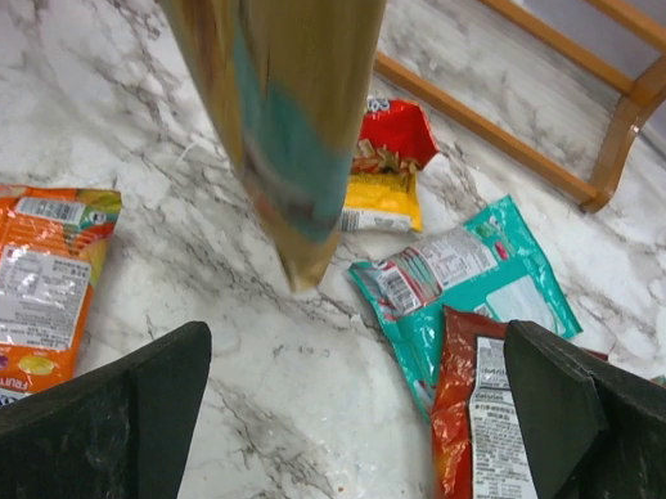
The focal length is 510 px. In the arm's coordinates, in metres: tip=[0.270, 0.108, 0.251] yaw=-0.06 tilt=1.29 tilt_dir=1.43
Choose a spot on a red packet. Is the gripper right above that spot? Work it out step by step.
Red packet: at (500, 458)
Going straight down, the gripper lands at: (276, 418)
Gap right in the image ≈ 0.144 m
Gap up in the image ≈ -0.029 m
Image right, in the arm's axes = (cos(yaw), sin(yaw)) = (cos(-0.06), sin(-0.06)) = (0.998, -0.060)
Image up, in the arm's axes = (-sin(yaw), cos(yaw)) = (0.060, 0.998)
Move = gap right * image right + gap up * image up = 0.144 * (0.998, -0.060) + (-0.029) * (0.060, 0.998) = (0.142, -0.038) m
Target = tip + move = (0.270, 0.108) + (0.142, -0.038) = (0.412, 0.070) m
Length of the move = sqrt(0.142^2 + (-0.038)^2) = 0.147 m
Lined up (within 0.02 m)? 0.147 >= 0.02, so no
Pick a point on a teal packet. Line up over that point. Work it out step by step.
Teal packet: at (482, 278)
Going straight down, the gripper lands at: (276, 418)
Gap right in the image ≈ 0.152 m
Gap up in the image ≈ 0.107 m
Image right, in the arm's axes = (cos(yaw), sin(yaw)) = (cos(-0.06), sin(-0.06)) = (0.998, -0.060)
Image up, in the arm's axes = (-sin(yaw), cos(yaw)) = (0.060, 0.998)
Move = gap right * image right + gap up * image up = 0.152 * (0.998, -0.060) + 0.107 * (0.060, 0.998) = (0.158, 0.098) m
Target = tip + move = (0.270, 0.108) + (0.158, 0.098) = (0.428, 0.206) m
Length of the move = sqrt(0.158^2 + 0.098^2) = 0.186 m
Lined up before the move (within 0.02 m)? 0.186 >= 0.02, so no
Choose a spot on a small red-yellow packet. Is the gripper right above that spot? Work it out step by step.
Small red-yellow packet: at (386, 165)
Going straight down, the gripper lands at: (276, 418)
Gap right in the image ≈ 0.067 m
Gap up in the image ≈ 0.186 m
Image right, in the arm's axes = (cos(yaw), sin(yaw)) = (cos(-0.06), sin(-0.06)) = (0.998, -0.060)
Image up, in the arm's axes = (-sin(yaw), cos(yaw)) = (0.060, 0.998)
Move = gap right * image right + gap up * image up = 0.067 * (0.998, -0.060) + 0.186 * (0.060, 0.998) = (0.078, 0.182) m
Target = tip + move = (0.270, 0.108) + (0.078, 0.182) = (0.348, 0.290) m
Length of the move = sqrt(0.078^2 + 0.182^2) = 0.198 m
Lined up (within 0.02 m)? 0.198 >= 0.02, so no
